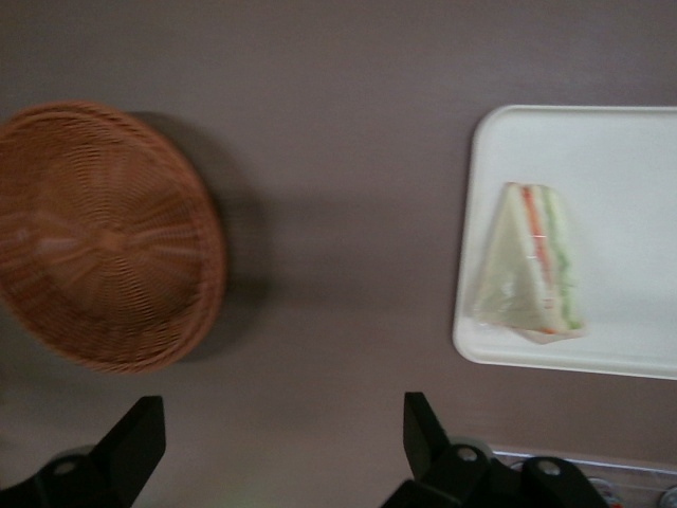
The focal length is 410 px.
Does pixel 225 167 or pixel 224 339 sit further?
pixel 224 339

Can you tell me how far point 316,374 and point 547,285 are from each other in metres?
0.278

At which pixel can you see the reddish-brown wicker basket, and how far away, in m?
[101,233], 0.467 m

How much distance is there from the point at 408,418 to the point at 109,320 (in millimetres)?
474

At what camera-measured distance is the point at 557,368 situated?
1.470 ft

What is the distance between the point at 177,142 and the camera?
440 mm

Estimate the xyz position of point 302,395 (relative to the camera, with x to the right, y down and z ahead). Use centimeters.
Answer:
(-4.9, 16.8, 50.8)

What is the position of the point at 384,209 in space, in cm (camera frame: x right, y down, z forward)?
(4.5, -5.3, 43.0)

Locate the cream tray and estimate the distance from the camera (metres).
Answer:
(635, 170), 0.384 metres

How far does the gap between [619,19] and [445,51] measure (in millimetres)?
147

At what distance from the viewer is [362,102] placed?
15.93 inches

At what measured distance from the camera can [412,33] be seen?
38.2cm

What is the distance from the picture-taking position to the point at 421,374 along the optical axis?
477mm

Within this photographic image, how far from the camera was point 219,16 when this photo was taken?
0.401 m

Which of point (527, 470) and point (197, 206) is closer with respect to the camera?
point (527, 470)

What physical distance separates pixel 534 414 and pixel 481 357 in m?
0.098

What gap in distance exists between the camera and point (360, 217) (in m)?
0.437

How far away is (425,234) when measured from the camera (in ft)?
1.417

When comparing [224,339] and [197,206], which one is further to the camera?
[224,339]

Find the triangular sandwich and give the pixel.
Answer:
(528, 266)
